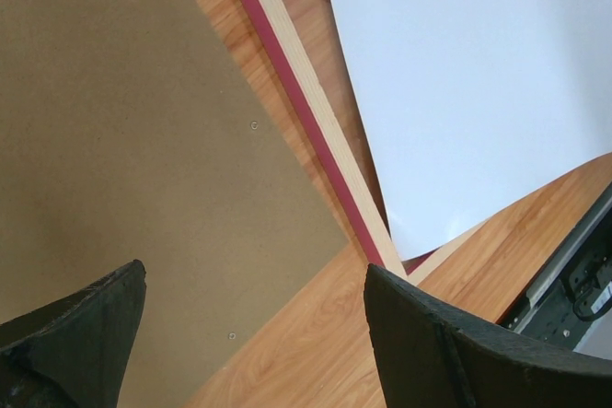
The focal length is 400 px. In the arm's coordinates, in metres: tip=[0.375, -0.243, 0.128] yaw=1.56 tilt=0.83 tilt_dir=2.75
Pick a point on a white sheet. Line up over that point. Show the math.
White sheet: at (497, 82)
Spot straight below the gripper: (185, 229)
Offset right in the image ≈ 0.277 m
Offset up in the image ≈ 0.118 m
Image right, in the arm's axes = (cos(yaw), sin(yaw)) = (cos(1.56), sin(1.56)) = (0.011, 1.000)
Image up, in the arm's axes = (-sin(yaw), cos(yaw)) = (-1.000, 0.011)
Move = offset right × image right + offset up × image up = 0.277 × (0.011, 1.000) + 0.118 × (-1.000, 0.011) = (-0.115, 0.278) m
New position = tip + move = (0.375, -0.243) + (-0.115, 0.278) = (0.260, 0.035) m
Length of the move = √((-0.115)² + 0.278²) = 0.301 m
Lined up before the move (within 0.02 m)? 0.301 ≥ 0.02, so no
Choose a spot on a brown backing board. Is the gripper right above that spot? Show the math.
Brown backing board: at (66, 156)
Spot straight below the gripper: (185, 229)
Offset right in the image ≈ -0.067 m
Offset up in the image ≈ 0.044 m
Image right, in the arm's axes = (cos(yaw), sin(yaw)) = (cos(1.56), sin(1.56)) = (0.011, 1.000)
Image up, in the arm's axes = (-sin(yaw), cos(yaw)) = (-1.000, 0.011)
Move = offset right × image right + offset up × image up = -0.067 × (0.011, 1.000) + 0.044 × (-1.000, 0.011) = (-0.045, -0.067) m
New position = tip + move = (0.375, -0.243) + (-0.045, -0.067) = (0.330, -0.310) m
Length of the move = √((-0.045)² + (-0.067)²) = 0.081 m
Lined up (within 0.02 m)? 0.081 ≥ 0.02, so no
